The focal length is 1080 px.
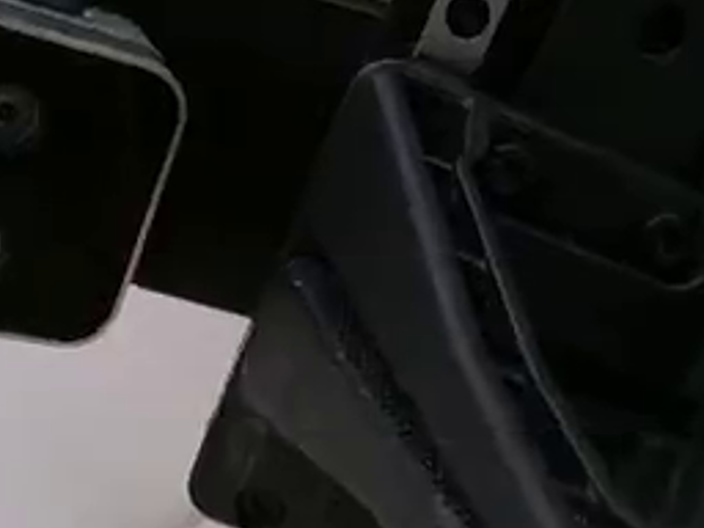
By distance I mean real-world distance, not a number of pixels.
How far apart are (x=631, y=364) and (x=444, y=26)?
0.169 feet

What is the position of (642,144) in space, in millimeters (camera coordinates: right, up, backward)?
(39, 16, -144)

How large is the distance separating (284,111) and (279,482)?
55 mm

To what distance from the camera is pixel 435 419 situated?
0.10 metres

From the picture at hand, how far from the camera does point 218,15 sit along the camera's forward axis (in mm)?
155

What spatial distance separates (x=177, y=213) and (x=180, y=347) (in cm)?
78.4

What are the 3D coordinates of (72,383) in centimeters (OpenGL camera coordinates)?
(-24.1, -10.5, -93.2)

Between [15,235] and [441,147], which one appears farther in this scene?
[15,235]

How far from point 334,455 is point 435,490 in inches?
0.81

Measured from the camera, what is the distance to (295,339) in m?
0.13

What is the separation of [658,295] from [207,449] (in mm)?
68

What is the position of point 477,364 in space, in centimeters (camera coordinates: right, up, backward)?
(1.1, -0.9, -9.3)

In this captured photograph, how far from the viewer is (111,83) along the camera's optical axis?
0.14m

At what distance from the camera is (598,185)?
5.27 inches

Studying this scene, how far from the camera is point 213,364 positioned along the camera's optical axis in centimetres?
94.2

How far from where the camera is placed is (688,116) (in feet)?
0.47

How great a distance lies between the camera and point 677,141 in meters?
0.14

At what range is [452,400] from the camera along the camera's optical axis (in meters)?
0.09

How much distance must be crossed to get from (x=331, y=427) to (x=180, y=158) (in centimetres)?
6.3
